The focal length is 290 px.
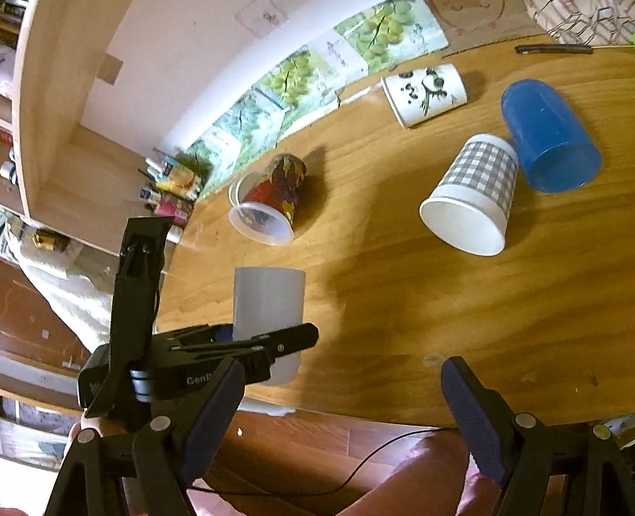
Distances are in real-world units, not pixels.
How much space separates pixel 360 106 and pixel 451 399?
434 millimetres

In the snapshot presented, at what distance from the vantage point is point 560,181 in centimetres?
17.6

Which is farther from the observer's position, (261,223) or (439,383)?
(261,223)

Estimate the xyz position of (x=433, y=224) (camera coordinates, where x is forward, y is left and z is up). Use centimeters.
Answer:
(23.2, -9.6, 2.9)

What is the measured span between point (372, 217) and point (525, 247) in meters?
0.167

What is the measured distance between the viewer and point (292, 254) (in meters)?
0.386

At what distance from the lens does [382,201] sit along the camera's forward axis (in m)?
0.318

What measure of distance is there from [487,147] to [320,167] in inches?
10.41

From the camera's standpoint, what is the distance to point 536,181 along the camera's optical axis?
0.185 meters

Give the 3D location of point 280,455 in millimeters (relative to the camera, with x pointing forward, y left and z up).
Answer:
(1169, 198, -928)

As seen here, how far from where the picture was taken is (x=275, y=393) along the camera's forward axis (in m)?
0.322

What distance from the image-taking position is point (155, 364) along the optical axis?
0.133 metres

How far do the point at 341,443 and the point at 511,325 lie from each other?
1070 mm

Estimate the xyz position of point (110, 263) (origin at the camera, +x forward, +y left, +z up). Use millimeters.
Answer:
(665, 573, -1)

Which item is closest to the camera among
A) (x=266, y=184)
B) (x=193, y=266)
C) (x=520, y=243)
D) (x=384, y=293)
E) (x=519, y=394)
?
(x=519, y=394)

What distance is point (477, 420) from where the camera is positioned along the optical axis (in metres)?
0.072

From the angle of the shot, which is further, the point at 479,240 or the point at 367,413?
the point at 367,413

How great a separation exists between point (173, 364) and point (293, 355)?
112 mm

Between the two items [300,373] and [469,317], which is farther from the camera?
[300,373]

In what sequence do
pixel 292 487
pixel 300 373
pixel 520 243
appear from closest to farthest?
pixel 520 243 → pixel 300 373 → pixel 292 487

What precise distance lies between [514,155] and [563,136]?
0.165 feet

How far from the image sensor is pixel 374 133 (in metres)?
0.369

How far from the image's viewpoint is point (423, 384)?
216mm
